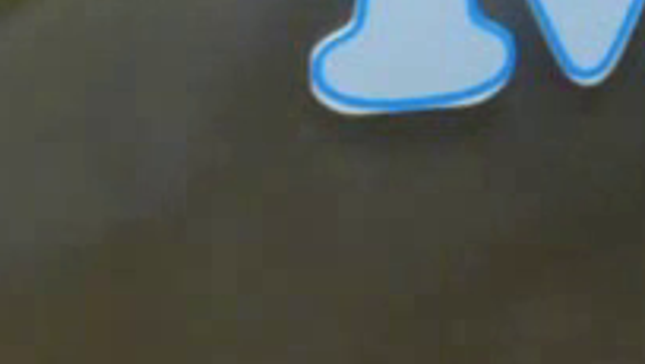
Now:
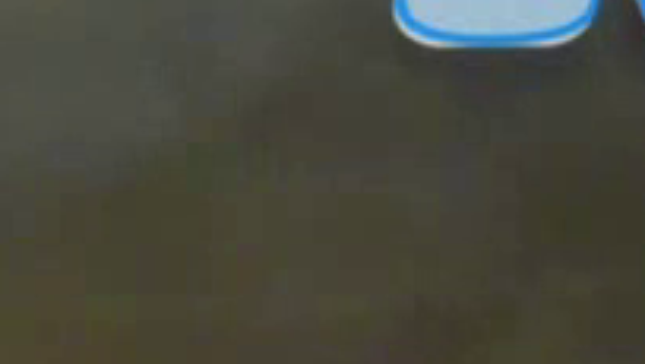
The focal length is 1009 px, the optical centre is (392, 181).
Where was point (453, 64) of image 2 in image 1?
[375, 128]
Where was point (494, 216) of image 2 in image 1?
[428, 272]
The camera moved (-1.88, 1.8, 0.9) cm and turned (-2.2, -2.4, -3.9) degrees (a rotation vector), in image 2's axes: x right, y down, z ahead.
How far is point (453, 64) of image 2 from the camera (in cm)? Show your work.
Match in image 1: (375, 128)
Lens distortion: too large to triangulate
Depth ≈ 59.9 cm
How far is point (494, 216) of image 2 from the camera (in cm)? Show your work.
Match in image 1: (428, 272)
Lens distortion: too large to triangulate
Depth ≈ 62.6 cm
